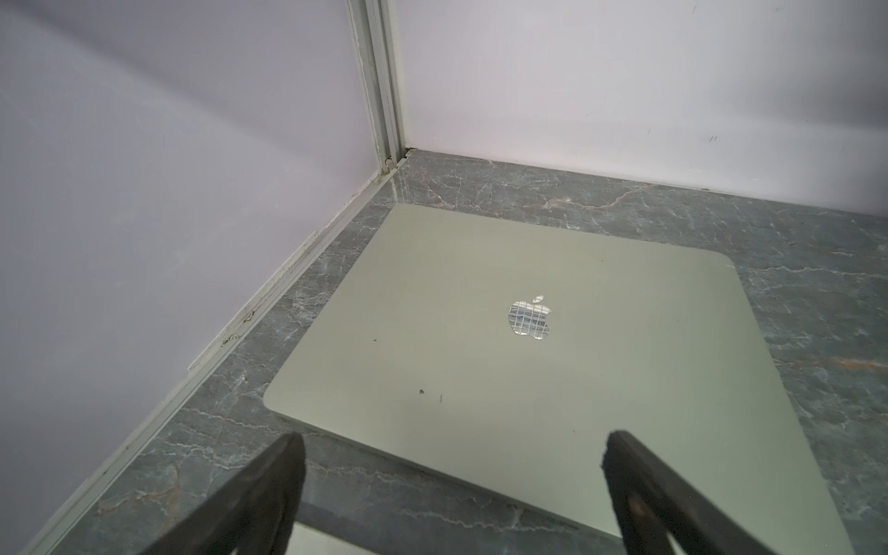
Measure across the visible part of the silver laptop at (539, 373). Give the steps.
Actual span ≈ 31.2 cm
Edge pixels: (303, 337), (793, 413)
Apparent span = sqrt((793 - 303)^2 + (413 - 337)^2) = 496 px
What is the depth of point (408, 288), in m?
0.255
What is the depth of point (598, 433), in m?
0.174
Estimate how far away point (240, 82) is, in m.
0.261
